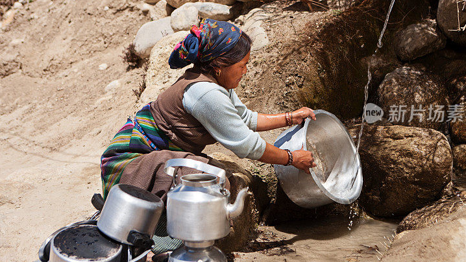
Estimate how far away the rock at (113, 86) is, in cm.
725.0
